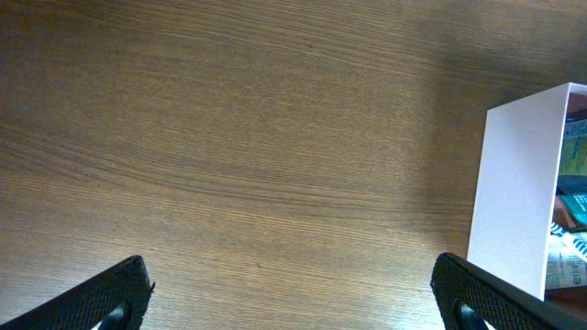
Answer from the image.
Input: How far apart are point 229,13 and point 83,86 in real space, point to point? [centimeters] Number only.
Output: 17.7
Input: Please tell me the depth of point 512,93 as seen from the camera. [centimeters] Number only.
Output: 33.6
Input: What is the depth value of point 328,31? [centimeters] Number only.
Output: 33.3
